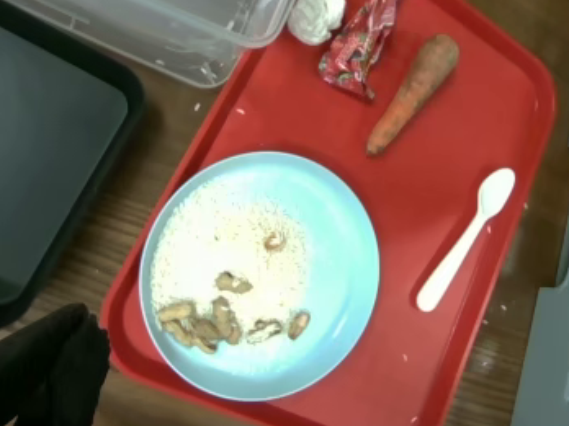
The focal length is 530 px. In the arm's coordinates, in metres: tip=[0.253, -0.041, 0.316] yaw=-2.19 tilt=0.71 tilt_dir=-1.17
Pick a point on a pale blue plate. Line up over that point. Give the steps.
Pale blue plate: pixel (250, 372)
Going straight down, the gripper lands at: (175, 241)
Offset right in the picture ≈ 0.060 m
Offset up in the picture ≈ -0.097 m
Picture right, in the arm's axes = (cos(yaw), sin(yaw)) = (cos(-2.19), sin(-2.19)) = (-0.580, -0.814)
Picture up, in the arm's axes = (-sin(yaw), cos(yaw)) = (0.814, -0.580)
Move = offset right × picture right + offset up × picture up = 0.060 × (-0.580, -0.814) + (-0.097) × (0.814, -0.580) = (-0.114, 0.007) m
Target = tip + move = (0.253, -0.041) + (-0.114, 0.007) = (0.139, -0.034) m
Distance to move = √((-0.114)² + 0.007²) = 0.114 m
Lined up already (within 0.02 m)? 0.114 ≥ 0.02, so no
